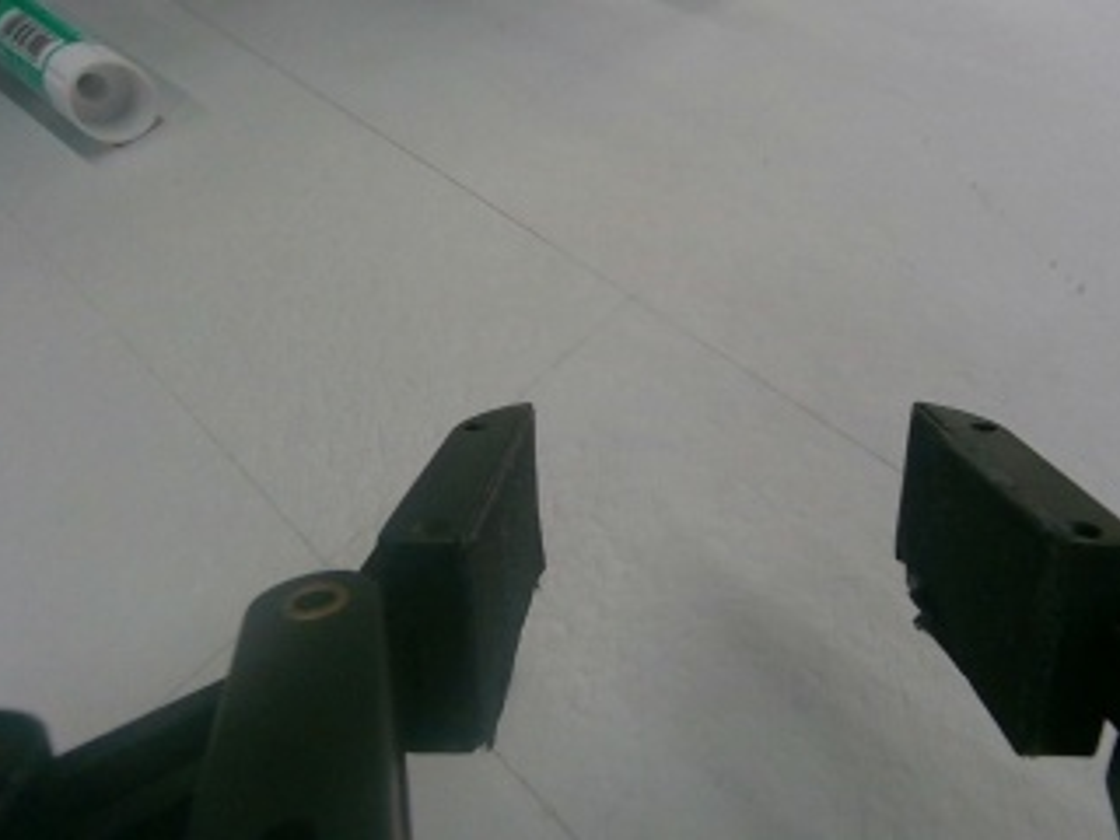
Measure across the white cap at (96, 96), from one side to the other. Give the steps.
Real size ≈ 2.4 cm
Opposite edges: (74, 124), (125, 62)
Size in pixels = √((125 - 74)² + (124 - 62)²) = 80 px
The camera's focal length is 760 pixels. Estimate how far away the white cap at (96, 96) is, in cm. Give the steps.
Distance from the camera = focal length × real size / size in pixels = 760 × 2.4 / 80 = 22.8 cm
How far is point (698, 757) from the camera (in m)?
0.131
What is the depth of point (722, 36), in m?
0.248
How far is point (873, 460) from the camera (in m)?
0.161
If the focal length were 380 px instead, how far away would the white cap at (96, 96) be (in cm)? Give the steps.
Distance from the camera = focal length × real size / size in pixels = 380 × 2.4 / 80 = 11.4 cm
